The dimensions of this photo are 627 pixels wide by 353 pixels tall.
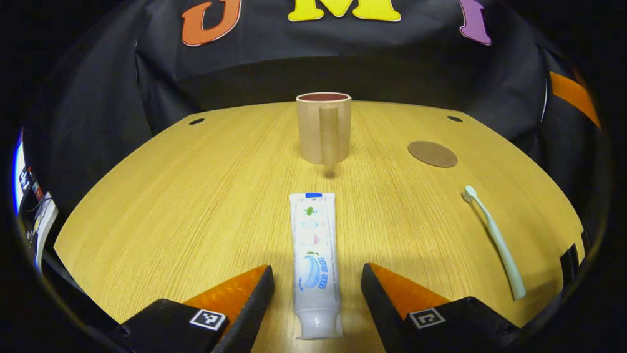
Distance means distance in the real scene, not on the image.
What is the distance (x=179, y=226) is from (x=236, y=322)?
172 millimetres

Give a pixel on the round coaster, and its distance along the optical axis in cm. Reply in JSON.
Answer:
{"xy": [432, 153], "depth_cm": 30.0}

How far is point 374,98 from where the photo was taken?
1.900 feet

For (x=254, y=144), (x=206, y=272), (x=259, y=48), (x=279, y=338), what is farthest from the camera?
(x=259, y=48)

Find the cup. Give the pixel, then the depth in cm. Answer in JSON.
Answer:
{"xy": [324, 128], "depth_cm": 22.3}

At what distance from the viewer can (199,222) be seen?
7.70 inches

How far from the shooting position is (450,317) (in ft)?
0.170

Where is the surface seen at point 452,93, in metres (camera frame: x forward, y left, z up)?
(0.518, -0.478, 0.342)

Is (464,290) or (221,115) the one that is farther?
(221,115)

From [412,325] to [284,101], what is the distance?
2.228 ft

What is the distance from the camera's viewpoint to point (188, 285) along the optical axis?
0.129 metres

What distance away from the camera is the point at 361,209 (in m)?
0.204

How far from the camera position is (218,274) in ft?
0.468

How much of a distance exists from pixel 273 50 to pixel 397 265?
67.0 centimetres

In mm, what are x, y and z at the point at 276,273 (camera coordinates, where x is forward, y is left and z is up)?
(147, 32, -91)

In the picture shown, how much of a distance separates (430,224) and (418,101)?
1.878ft

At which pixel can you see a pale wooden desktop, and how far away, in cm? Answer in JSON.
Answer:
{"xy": [183, 209], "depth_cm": 21.4}

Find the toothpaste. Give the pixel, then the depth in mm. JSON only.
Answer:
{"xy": [314, 262], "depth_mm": 141}

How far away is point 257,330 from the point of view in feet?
0.276

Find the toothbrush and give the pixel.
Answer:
(498, 240)

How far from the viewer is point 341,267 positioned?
0.149m
